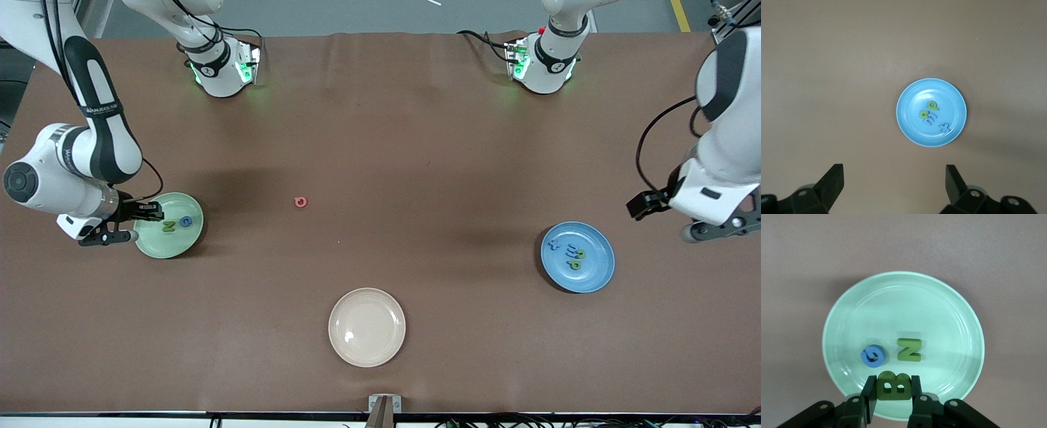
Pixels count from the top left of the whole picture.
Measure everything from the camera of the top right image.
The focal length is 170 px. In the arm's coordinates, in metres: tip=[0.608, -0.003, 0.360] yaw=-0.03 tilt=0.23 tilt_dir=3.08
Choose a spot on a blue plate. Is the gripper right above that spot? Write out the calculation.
Blue plate: pixel (912, 129)
Going straight down, the gripper lands at: (929, 120)
Gap right in the picture: about -0.051 m
Gap up in the picture: about -0.030 m
Picture right, in the arm's axes = (cos(yaw), sin(yaw)) = (cos(-0.03), sin(-0.03)) = (1.000, -0.030)
Picture up, in the arm's axes = (-sin(yaw), cos(yaw)) = (0.030, 1.000)
Move = gap right * picture right + gap up * picture up = -0.051 * (1.000, -0.030) + (-0.030) * (0.030, 1.000) = (-0.052, -0.028) m
New position = tip + move = (0.608, -0.003) + (-0.052, -0.028) = (0.556, -0.031) m
Length of the move = sqrt((-0.052)^2 + (-0.028)^2) = 0.059 m
Lined up (within 0.02 m)? 0.059 >= 0.02, so no
